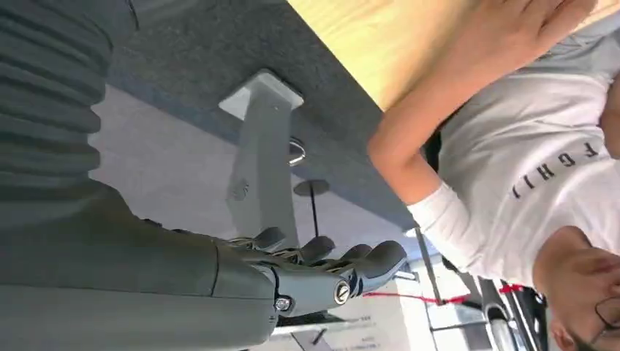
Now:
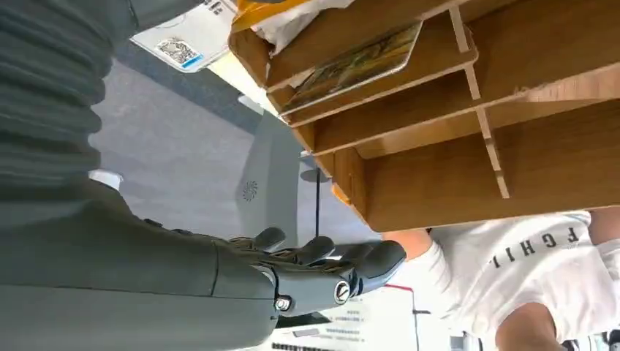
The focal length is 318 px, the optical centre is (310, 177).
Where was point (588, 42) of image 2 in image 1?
out of view
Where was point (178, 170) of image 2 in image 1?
[166, 200]
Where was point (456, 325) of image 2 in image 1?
[486, 269]
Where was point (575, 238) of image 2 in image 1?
[593, 153]
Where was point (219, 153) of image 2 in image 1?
[207, 173]
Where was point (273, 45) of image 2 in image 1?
out of view
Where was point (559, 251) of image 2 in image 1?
[581, 169]
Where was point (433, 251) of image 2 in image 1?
[444, 190]
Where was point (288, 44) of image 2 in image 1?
out of view
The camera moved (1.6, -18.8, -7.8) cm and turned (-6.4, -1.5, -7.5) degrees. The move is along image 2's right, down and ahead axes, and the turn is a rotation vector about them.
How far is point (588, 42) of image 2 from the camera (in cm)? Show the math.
In image 1: out of view, so can't triangulate
Estimated depth ≈ 13.2 cm
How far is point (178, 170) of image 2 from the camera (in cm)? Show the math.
In image 1: (166, 200)
Lens distortion: small
With the camera's turn undone = (166, 200) rotated by (6.4, 1.5, 7.5) degrees = (176, 146)
Shift in y = 146 − 170 = -24 px
Pixels from centre = 146 − 177 = -31 px
Depth = (focal length × move down − pixels from centre × move ahead) ÷ shift = (318 × (-18.8) − (-31) × (-7.8)) ÷ (-24) = (-5978.4 − 241.8) ÷ (-24) = -6220.2 ÷ (-24) = 259.2 cm
